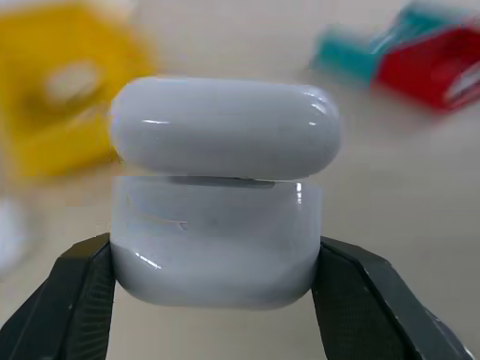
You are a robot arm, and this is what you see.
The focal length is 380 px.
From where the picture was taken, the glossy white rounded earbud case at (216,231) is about 8.6 cm away.
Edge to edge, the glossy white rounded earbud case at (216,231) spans 4.9 cm.
